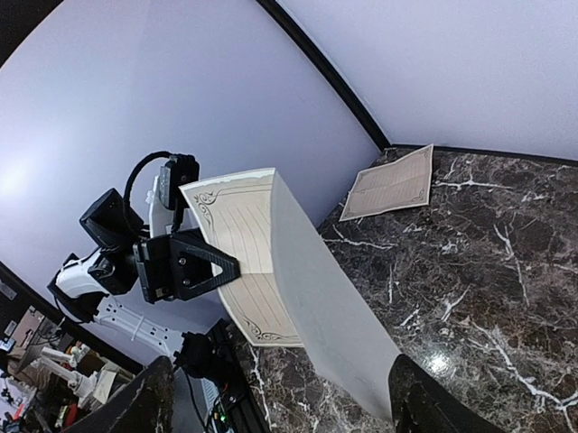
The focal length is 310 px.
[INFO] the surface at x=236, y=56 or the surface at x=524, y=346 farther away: surface at x=236, y=56
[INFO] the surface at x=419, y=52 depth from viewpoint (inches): 20.9
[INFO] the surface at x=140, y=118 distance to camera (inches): 26.3
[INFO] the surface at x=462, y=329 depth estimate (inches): 14.8
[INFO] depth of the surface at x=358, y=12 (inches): 21.9
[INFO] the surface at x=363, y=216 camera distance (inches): 28.8
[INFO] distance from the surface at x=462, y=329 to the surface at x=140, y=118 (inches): 30.6
